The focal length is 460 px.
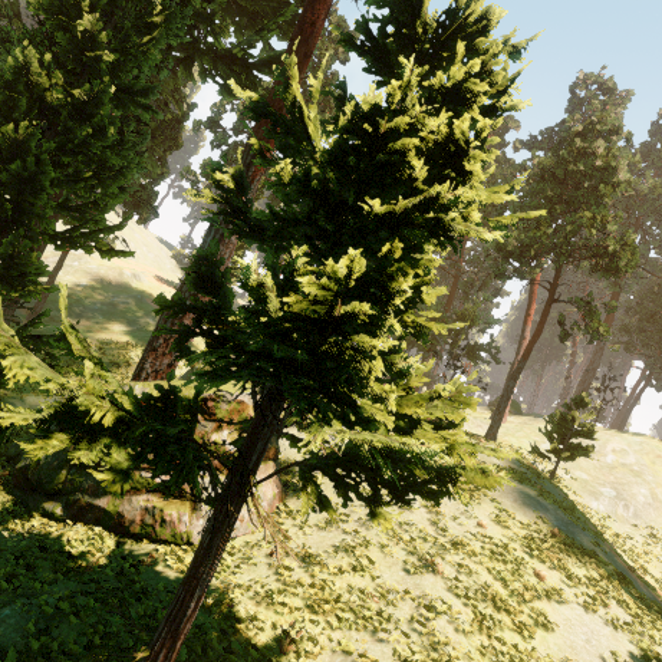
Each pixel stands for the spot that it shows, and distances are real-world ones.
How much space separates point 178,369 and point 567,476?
28418mm

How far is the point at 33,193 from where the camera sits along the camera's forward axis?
12998 mm

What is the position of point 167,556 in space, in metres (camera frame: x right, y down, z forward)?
(-5.19, 6.97, 14.42)

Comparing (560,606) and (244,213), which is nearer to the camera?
(244,213)

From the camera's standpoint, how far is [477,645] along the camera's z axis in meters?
13.8

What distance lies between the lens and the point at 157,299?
10555mm

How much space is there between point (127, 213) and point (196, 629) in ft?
107

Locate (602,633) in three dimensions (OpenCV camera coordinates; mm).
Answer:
(8248, 9272, 15938)

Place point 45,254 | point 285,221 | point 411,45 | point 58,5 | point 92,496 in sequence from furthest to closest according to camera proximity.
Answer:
point 45,254
point 92,496
point 58,5
point 411,45
point 285,221

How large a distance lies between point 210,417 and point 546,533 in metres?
14.2

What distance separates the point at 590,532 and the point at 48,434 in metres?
22.9

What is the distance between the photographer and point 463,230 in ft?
21.9

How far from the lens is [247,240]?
11.5 meters

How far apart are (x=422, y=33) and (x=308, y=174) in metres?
5.75

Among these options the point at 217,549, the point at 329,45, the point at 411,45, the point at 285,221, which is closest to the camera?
the point at 285,221

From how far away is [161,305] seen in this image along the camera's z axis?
10456 millimetres

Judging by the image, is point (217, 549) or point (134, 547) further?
point (134, 547)

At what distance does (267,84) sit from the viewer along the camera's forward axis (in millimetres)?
39172

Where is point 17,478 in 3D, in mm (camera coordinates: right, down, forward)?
(-11749, 5486, 16467)

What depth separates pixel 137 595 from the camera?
12503 mm

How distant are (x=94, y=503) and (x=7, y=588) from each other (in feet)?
11.6

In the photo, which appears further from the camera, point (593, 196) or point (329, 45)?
point (329, 45)

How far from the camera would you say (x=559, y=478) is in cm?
3358
